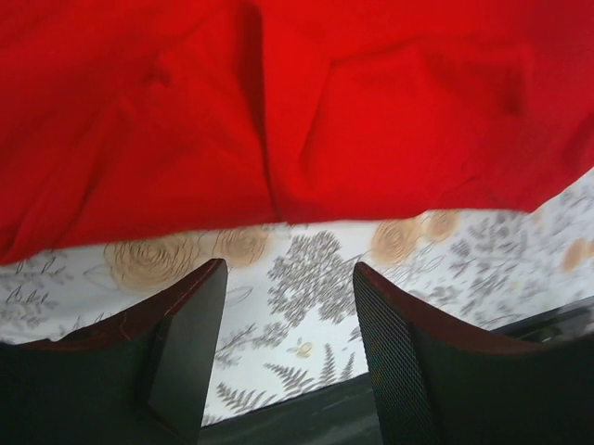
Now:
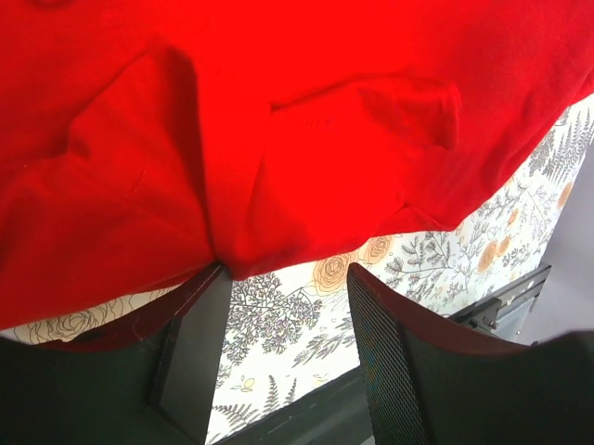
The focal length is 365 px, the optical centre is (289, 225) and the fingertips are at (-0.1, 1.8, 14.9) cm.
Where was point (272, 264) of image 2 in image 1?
[326, 213]
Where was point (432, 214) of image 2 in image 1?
[505, 192]
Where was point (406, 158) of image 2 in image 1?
[472, 125]
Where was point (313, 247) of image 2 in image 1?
[367, 203]
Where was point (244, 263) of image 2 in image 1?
[298, 207]
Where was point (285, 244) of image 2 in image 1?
[339, 194]
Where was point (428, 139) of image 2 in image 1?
[496, 105]
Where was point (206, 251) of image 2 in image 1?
[266, 188]
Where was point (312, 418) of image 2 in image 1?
[369, 403]
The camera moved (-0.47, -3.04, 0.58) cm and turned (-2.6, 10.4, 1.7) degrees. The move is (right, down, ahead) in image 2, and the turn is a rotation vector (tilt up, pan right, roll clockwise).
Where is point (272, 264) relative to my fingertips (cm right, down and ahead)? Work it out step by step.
Same point in image 1: (326, 213)
Lens distortion: small
With the camera's turn undone = (326, 213) rotated by (2.6, -10.4, -1.7) degrees = (259, 196)
Shift in y = 196 - 264 = -68 px
Pixels from centre = 196 - 225 = -29 px
Depth = (focal length × move down - pixels from centre × move ahead) / shift = (365 × (-3.04) - (-29) × 0.58) / (-68) = (-1109.6 - (-16.82)) / (-68) = -1092.78 / (-68) = 16.1 cm
Right of the camera = (x - centre x) × depth / focal length = (272 - 289) × 16.1 / 365 = -0.7 cm
Down from the camera = (y - centre y) × depth / focal length = (264 - 225) × 16.1 / 365 = 1.7 cm
From the fingertips = (right, down, depth) - fingertips = (-0.7, 1.7, 16.1) - (-0.1, 1.8, 14.9) = (-0.6, -0.1, 1.2) cm
Between the fingers? maybe
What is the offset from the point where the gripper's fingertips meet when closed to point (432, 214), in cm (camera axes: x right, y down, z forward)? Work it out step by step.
Same point in image 1: (505, 192)
Lens distortion: small
With the camera's turn undone = (505, 192) rotated by (2.6, -10.4, -1.7) degrees = (423, 174)
Shift in y = 174 - 214 = -40 px
Pixels from centre = 174 - 225 = -51 px
Depth = (focal length × move down - pixels from centre × move ahead) / shift = (365 × (-3.04) - (-51) × 0.58) / (-40) = (-1109.6 - (-29.58)) / (-40) = -1080.02 / (-40) = 27.0 cm
Right of the camera = (x - centre x) × depth / focal length = (432 - 289) × 27.0 / 365 = 10.6 cm
Down from the camera = (y - centre y) × depth / focal length = (214 - 225) × 27.0 / 365 = -0.8 cm
From the fingertips = (right, down, depth) - fingertips = (10.6, -0.8, 27.0) - (-0.1, 1.8, 14.9) = (10.7, -2.6, 12.1) cm
Between the fingers? no
